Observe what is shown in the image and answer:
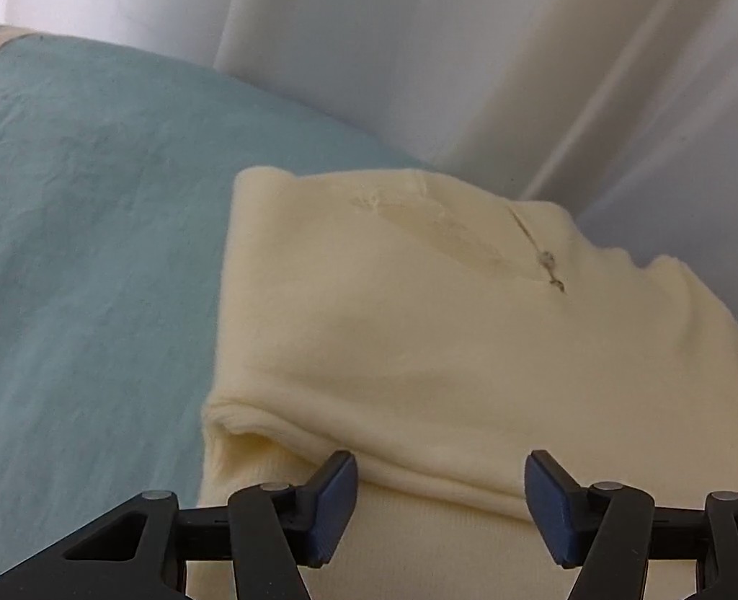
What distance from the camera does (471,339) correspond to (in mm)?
219

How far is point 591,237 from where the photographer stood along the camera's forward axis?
1.399ft

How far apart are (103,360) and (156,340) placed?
21 millimetres

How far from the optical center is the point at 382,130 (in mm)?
373

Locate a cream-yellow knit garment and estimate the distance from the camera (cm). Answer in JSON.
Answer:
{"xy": [437, 346], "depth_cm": 20.8}

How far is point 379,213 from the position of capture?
0.832ft

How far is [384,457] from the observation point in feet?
0.553

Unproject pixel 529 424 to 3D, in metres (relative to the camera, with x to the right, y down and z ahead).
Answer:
(0.061, 0.048, 0.200)

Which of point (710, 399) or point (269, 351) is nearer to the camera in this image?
point (269, 351)

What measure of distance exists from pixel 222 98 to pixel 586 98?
23.3 centimetres

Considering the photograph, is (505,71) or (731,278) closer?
(505,71)

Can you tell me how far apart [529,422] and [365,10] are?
0.270 metres

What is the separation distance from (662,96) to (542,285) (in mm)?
196

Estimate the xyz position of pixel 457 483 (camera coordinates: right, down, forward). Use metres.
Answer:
(0.029, 0.061, 0.173)

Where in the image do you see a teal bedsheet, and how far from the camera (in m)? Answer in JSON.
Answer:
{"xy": [40, 259], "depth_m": 0.190}

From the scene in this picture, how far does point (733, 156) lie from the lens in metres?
0.354

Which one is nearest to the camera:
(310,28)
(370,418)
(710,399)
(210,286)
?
(370,418)

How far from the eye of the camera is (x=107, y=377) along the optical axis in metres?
0.169

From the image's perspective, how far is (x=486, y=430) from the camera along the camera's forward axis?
190 millimetres
